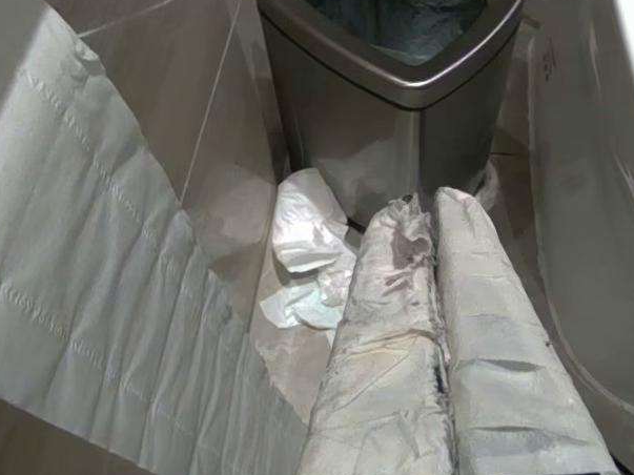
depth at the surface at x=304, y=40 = 64.1 cm.
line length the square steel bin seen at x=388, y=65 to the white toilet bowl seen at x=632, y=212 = 25.4 cm.
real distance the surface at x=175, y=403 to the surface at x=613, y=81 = 34.1 cm.
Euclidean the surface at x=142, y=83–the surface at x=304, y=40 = 20.7 cm.
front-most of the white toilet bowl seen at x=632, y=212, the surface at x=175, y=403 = The surface at x=175, y=403.
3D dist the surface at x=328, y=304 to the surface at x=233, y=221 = 16.5 cm.
